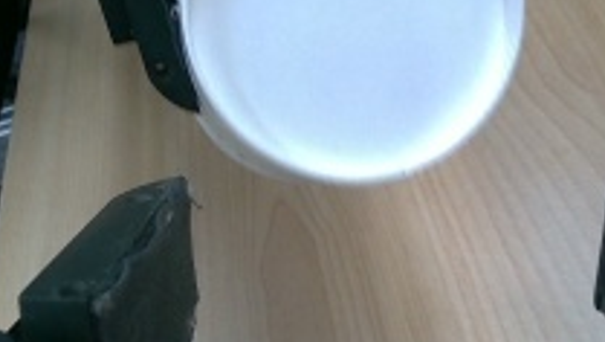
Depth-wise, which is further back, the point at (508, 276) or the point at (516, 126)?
the point at (516, 126)

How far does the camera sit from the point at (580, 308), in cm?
approx. 19.3 cm

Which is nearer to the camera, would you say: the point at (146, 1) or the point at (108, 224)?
the point at (108, 224)

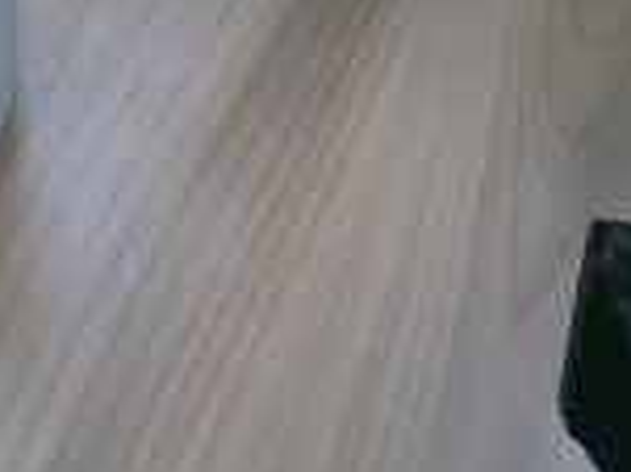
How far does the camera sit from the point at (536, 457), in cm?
approx. 19.0 cm

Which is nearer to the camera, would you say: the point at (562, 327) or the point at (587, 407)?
the point at (587, 407)

